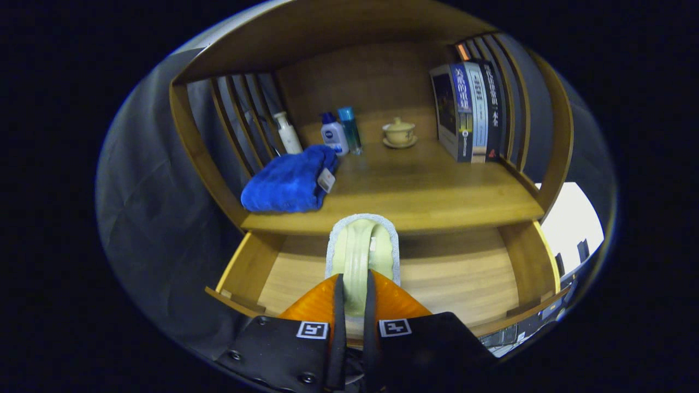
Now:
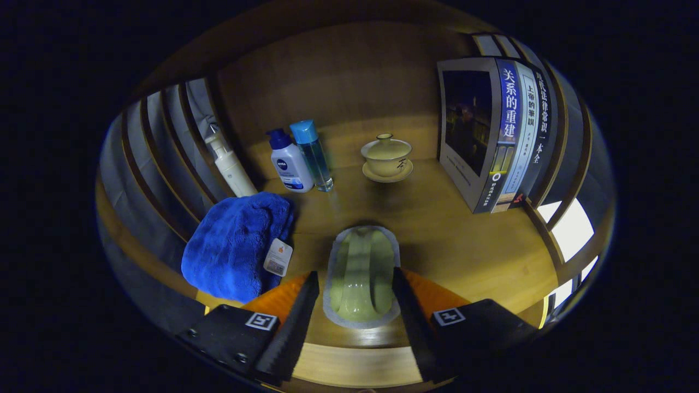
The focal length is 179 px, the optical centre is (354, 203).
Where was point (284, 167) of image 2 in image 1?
[330, 136]
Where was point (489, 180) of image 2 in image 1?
[461, 136]
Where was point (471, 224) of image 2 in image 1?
[455, 167]
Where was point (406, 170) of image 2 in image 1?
[412, 140]
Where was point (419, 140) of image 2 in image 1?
[423, 124]
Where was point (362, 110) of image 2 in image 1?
[383, 104]
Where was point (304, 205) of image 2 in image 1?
[342, 163]
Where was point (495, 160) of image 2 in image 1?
[460, 122]
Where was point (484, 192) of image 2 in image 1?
[460, 145]
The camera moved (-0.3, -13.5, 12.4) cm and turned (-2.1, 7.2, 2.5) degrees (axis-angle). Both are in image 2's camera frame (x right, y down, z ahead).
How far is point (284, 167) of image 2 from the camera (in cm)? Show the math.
In image 1: (330, 136)
Lens distortion: too large to triangulate
Depth by eye ≈ 28.4 cm
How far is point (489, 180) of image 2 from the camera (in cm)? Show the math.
In image 1: (461, 136)
Lens distortion: too large to triangulate
Depth by eye ≈ 17.1 cm
